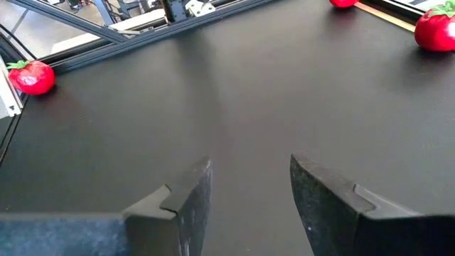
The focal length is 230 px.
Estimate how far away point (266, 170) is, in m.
0.268
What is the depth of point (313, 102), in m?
0.325
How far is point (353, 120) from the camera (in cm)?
29.3
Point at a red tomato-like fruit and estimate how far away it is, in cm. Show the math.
Pixel: (32, 75)
Edge pixels: (31, 61), (31, 94)
Size in the image = 94 - 61 = 33 px
Real size ≈ 6.3 cm
Distance from the camera = focal length * real size / size in the image = 230 * 6.3 / 33 = 43.9 cm
